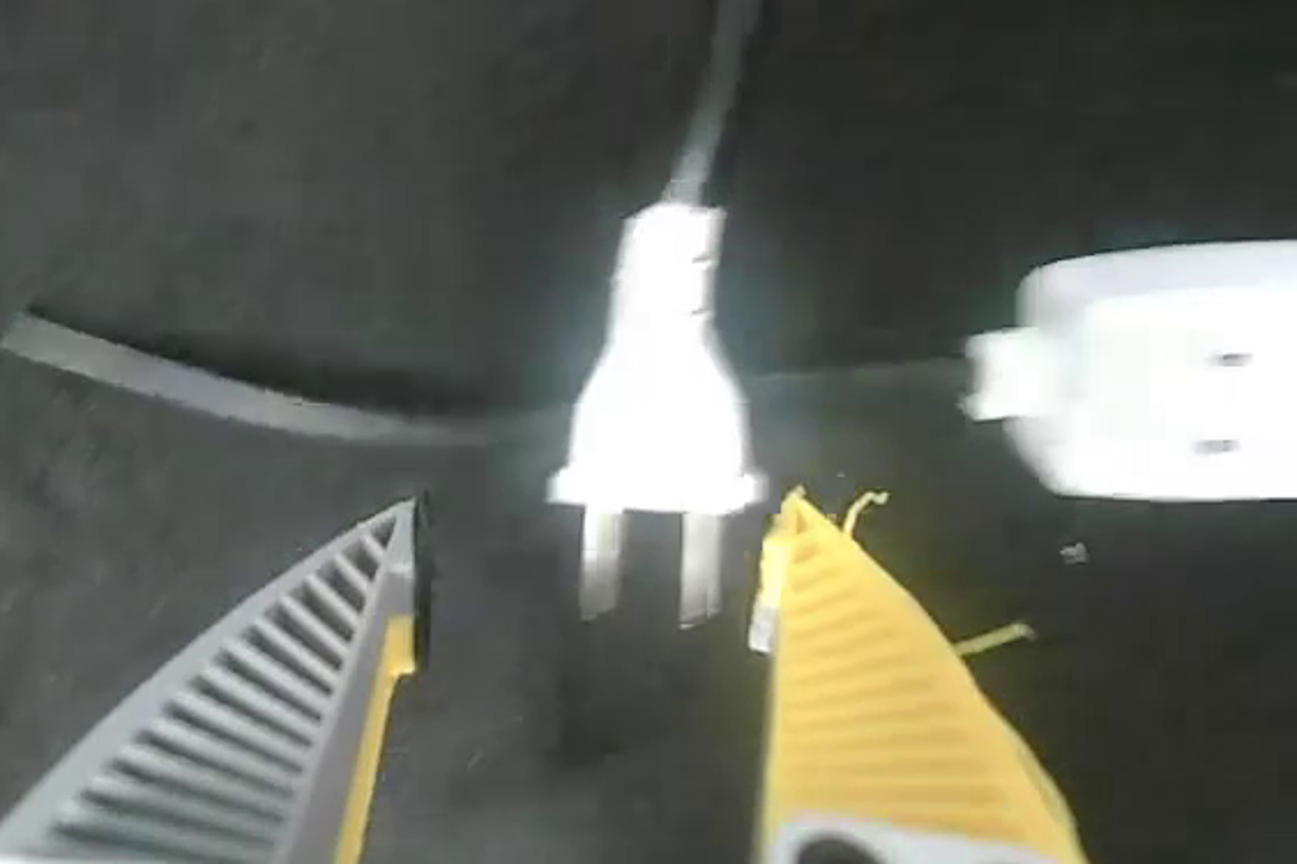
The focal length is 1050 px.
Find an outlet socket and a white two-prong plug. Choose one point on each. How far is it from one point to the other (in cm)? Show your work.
Outlet socket: pixel (1171, 399), depth ~ 13.4 cm
White two-prong plug: pixel (657, 406), depth ~ 14.3 cm
Offset in the image plane ~ 6.4 cm
Depth offset = 14.3 - 13.4 = 0.9 cm
Distance = sqrt(offset in the image plane**2 + depth offset**2) = sqrt(6.4**2 + 0.9**2) = 6.5 cm
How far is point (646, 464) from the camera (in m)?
0.144
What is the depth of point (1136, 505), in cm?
15.8
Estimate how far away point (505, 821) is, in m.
0.178
